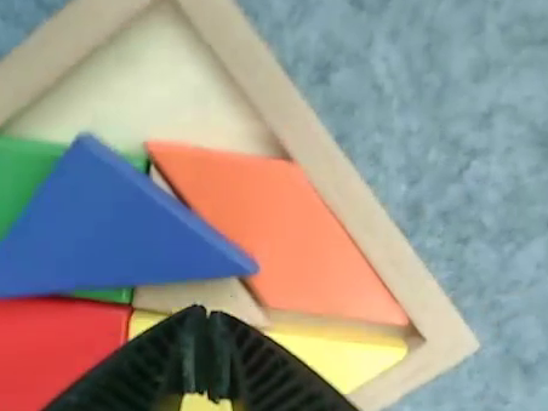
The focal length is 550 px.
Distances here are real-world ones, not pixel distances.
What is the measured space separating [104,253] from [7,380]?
1.73 inches

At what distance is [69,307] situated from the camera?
0.127 m

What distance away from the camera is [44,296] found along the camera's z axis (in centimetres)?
12.7

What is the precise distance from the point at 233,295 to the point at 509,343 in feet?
0.243

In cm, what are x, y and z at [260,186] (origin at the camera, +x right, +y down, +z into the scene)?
(-0.3, -0.4, 12.6)

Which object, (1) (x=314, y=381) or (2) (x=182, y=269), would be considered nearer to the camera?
(1) (x=314, y=381)

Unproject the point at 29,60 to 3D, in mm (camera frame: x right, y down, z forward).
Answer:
(-53, -32, 117)

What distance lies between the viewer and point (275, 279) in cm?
13.0

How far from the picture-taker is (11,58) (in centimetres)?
11.7

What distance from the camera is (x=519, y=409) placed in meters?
0.150

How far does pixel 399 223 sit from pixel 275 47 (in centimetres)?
5.2

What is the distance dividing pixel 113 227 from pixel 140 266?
1.1 centimetres

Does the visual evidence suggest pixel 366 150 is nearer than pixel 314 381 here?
No

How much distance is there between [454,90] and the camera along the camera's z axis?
0.131m

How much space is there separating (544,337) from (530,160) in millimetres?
47

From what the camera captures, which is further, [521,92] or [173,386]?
[521,92]

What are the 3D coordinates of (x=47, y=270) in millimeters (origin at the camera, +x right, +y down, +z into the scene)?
(-51, 15, 121)

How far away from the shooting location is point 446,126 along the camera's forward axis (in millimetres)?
132

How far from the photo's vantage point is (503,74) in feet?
0.427

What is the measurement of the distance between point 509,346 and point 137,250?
0.099 metres

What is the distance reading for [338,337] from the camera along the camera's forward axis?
13.3 cm
